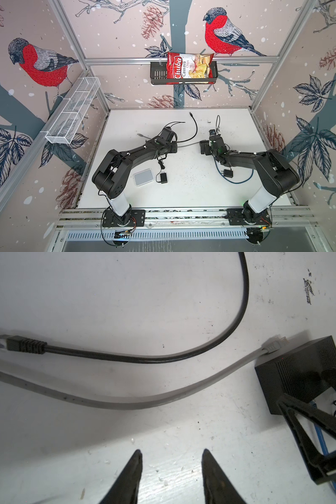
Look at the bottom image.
> How much approach distance remains between the fingertips and the black plug at (24, 346)?
A. 0.9in
B. 2.1in
C. 1.4in
B. 2.1in
> From the wrist camera view, is the black plug at (24, 346) on the gripper's left side?
A. Yes
B. No
A. Yes
> Per the end effector's camera, does it need to go up or down to point at the black plug at (24, 346)?
A. down
B. up
B. up
